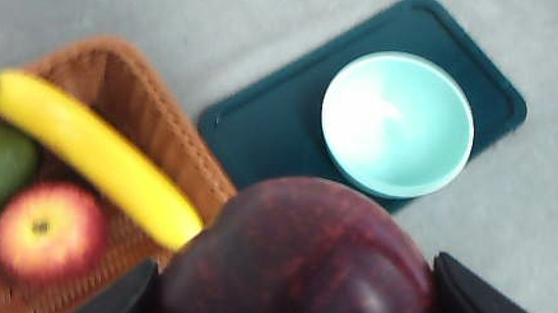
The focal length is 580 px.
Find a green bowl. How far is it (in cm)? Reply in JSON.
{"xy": [398, 125], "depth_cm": 50.7}
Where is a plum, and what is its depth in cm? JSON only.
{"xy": [298, 309], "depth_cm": 9.3}
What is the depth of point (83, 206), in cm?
38.9
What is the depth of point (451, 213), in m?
0.49
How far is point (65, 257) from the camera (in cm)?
37.6
